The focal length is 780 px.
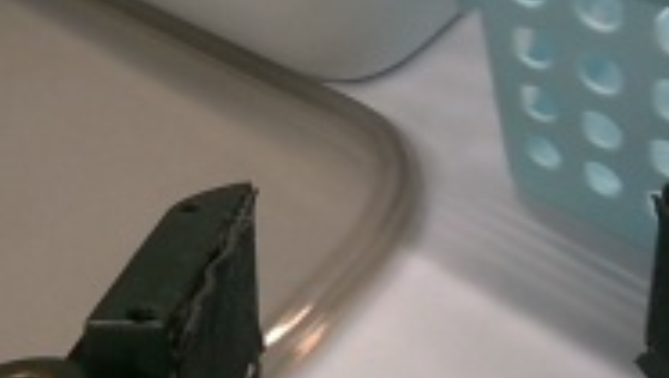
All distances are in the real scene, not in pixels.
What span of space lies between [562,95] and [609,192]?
2.6 centimetres

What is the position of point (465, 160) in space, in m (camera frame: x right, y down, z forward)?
(0.035, -0.008, 0.206)

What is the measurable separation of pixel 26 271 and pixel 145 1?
111 mm

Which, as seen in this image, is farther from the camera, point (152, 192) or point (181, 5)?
point (181, 5)

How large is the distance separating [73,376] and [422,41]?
0.593ft

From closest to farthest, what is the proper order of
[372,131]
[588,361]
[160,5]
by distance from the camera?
[588,361], [372,131], [160,5]

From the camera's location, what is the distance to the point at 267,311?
188 millimetres

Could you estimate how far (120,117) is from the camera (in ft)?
0.821

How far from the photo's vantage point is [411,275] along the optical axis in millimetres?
186

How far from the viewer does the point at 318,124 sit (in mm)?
225

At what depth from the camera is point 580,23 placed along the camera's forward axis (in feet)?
0.441

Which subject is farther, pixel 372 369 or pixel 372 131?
pixel 372 131

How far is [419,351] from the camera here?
0.173 meters

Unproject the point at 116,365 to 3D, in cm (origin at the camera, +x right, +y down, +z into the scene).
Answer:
(-2.0, 1.6, 7.2)

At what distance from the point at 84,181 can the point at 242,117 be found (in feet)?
0.164

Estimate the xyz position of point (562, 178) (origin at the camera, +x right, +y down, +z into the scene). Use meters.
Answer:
(0.052, -0.002, 0.174)

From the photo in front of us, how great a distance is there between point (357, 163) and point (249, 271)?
0.382ft

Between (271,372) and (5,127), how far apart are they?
13.8 centimetres

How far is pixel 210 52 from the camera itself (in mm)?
257

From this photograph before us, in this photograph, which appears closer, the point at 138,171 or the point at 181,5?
the point at 138,171

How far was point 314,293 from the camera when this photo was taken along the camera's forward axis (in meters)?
0.186

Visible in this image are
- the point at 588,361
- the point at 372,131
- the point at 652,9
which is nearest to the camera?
the point at 652,9

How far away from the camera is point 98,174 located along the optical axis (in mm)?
235
